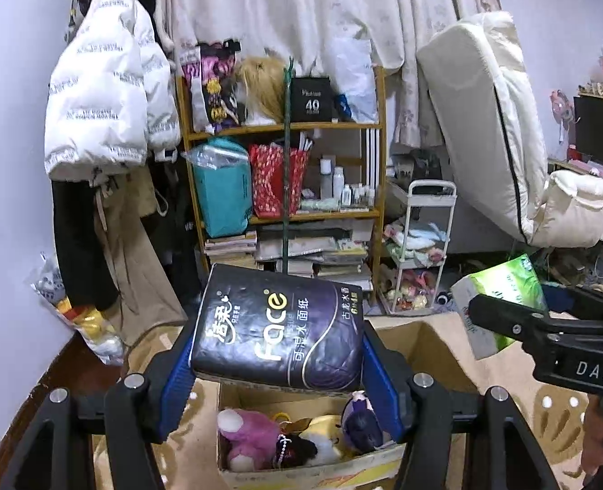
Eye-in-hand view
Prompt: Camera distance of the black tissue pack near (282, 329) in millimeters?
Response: Roughly 97 mm

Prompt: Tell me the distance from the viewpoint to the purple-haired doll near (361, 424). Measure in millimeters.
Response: Roughly 186 mm

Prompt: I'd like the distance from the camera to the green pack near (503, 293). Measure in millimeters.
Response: Roughly 136 mm

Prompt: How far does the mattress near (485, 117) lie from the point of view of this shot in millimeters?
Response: Roughly 643 mm

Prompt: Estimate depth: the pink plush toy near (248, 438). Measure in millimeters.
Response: Roughly 188 mm

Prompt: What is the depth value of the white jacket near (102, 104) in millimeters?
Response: Roughly 464 mm

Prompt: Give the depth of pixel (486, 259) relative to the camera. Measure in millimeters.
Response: Roughly 1388 mm

